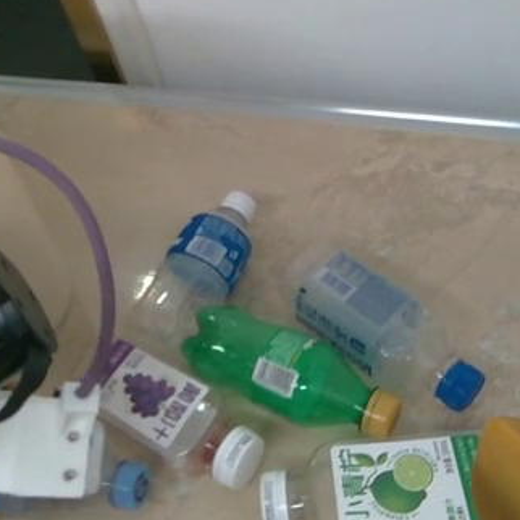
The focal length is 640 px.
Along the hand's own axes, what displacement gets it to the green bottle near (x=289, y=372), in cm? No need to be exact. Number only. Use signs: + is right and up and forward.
+5, -22, +27

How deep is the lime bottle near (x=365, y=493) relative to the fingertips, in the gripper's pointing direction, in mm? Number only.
202

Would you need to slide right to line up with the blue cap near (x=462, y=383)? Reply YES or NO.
YES

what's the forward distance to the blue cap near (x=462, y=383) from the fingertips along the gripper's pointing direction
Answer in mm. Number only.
260

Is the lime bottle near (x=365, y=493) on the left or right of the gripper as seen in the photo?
right

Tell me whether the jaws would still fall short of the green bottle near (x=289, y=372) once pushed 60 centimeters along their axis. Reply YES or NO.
NO

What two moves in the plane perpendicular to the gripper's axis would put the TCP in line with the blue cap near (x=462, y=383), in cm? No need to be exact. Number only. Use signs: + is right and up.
+16, -21

